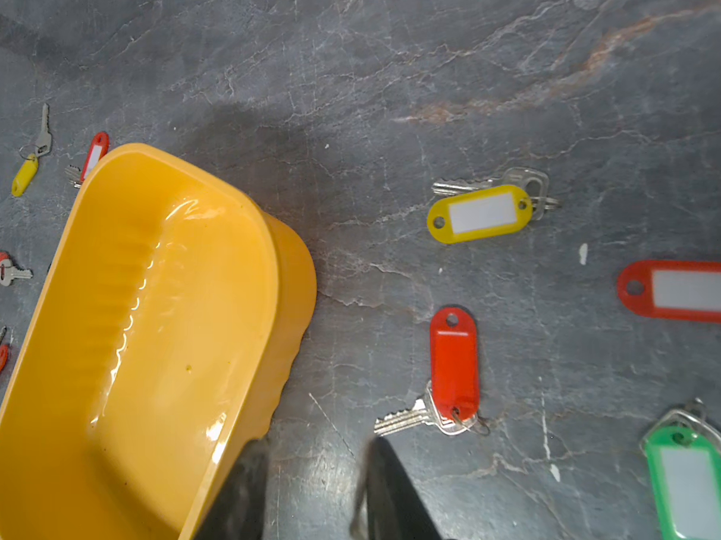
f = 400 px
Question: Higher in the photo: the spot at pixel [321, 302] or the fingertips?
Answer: The spot at pixel [321, 302].

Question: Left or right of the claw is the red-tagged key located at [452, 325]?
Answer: Right.

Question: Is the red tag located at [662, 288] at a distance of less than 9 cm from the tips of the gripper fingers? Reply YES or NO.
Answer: NO.

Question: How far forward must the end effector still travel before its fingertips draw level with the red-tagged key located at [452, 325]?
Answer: 0.095 m.

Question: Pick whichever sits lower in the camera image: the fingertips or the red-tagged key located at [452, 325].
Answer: The fingertips.

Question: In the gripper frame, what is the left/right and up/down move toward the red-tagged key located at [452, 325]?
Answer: Right 0.066 m; down 0.045 m.

